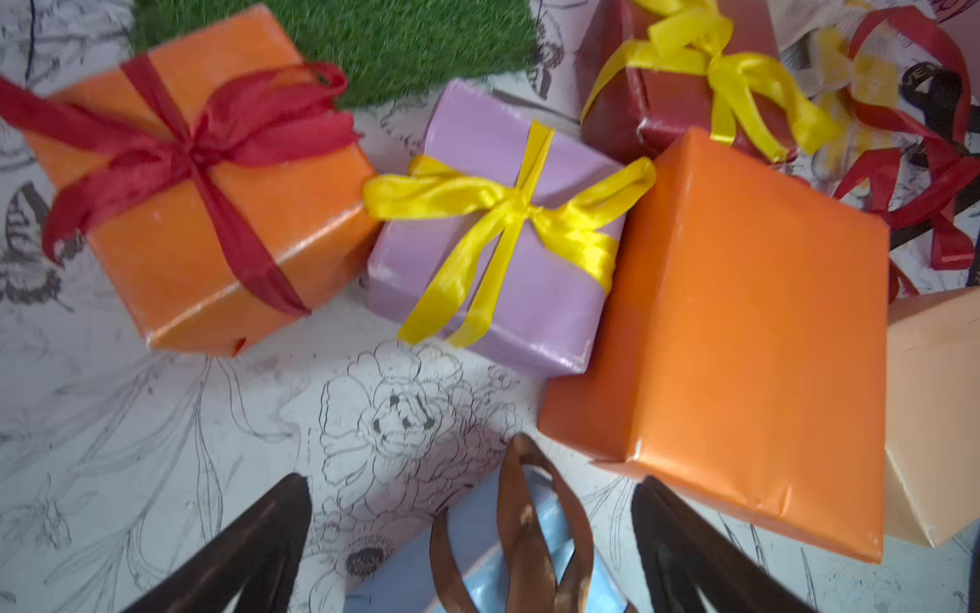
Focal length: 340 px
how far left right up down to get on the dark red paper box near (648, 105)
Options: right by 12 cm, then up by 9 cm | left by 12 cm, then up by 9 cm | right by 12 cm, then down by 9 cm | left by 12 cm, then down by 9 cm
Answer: right by 12 cm, then up by 9 cm
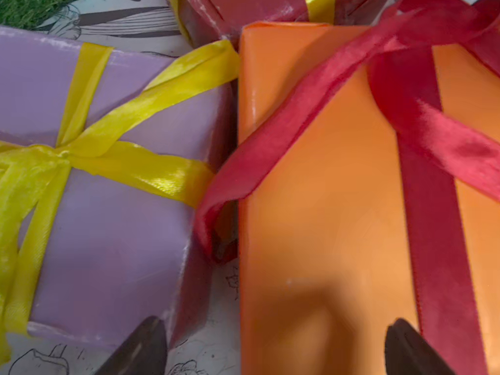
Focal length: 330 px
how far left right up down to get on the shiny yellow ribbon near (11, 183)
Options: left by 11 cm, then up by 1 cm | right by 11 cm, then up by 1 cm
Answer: left by 11 cm, then up by 1 cm
